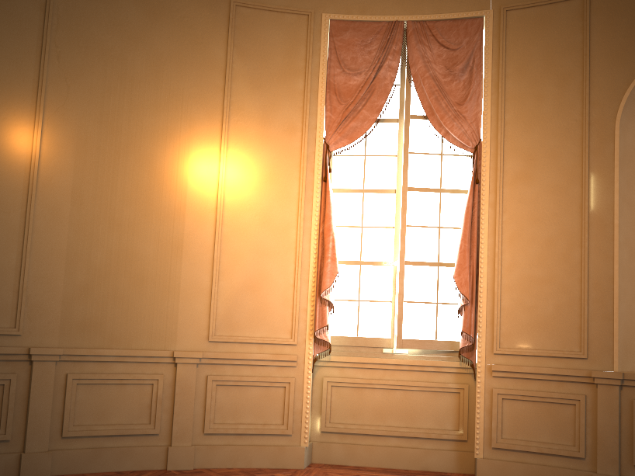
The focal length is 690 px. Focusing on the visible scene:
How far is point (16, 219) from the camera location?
4.93m

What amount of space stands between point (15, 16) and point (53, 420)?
2.86 m

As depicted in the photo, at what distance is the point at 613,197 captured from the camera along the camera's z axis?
493 cm

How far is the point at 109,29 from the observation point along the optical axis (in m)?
5.42

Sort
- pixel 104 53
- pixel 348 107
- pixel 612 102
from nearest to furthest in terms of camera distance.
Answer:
1. pixel 612 102
2. pixel 104 53
3. pixel 348 107

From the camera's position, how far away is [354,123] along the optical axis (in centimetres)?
574

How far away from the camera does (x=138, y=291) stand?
5314mm

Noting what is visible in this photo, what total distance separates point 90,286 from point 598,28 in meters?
4.28

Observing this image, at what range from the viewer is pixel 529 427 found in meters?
5.03

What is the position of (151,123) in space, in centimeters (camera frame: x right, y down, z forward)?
(-129, -89, 550)

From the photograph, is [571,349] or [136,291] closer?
[571,349]

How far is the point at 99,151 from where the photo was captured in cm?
529

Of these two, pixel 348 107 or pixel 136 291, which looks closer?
pixel 136 291

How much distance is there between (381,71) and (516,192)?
1521mm

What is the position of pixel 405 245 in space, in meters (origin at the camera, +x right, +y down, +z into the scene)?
(0.73, 0.06, 5.66)

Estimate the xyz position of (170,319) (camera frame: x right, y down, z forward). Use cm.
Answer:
(-113, 63, 538)

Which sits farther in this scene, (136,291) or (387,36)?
(387,36)

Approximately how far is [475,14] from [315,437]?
3750mm

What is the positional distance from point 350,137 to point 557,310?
218 cm

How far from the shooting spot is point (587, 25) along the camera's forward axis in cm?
521

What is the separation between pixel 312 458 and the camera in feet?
18.5

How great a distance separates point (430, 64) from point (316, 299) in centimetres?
218

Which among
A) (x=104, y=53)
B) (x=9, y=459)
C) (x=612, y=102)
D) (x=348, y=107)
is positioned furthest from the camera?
(x=348, y=107)
